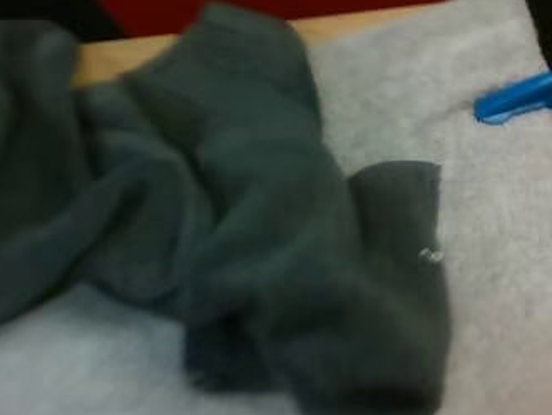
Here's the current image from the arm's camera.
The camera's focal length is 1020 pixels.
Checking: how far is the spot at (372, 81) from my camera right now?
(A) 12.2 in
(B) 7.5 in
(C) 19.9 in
(C)
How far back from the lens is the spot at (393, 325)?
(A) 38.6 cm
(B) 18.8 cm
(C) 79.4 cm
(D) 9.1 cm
(A)
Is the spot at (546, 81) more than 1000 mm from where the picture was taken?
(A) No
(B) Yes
(A)
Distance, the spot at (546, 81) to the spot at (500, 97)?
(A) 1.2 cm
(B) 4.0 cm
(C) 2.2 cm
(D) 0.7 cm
(C)
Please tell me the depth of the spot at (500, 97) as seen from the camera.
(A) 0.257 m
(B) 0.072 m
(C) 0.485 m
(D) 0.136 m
(C)
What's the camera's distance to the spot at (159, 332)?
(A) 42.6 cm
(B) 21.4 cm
(A)
